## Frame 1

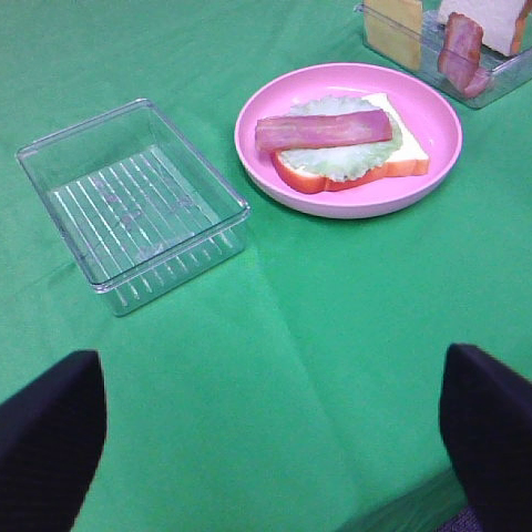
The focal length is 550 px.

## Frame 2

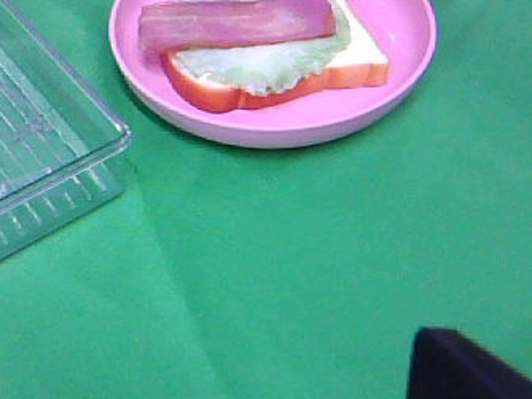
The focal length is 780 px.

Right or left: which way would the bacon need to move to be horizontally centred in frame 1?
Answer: left
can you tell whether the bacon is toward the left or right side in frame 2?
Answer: left
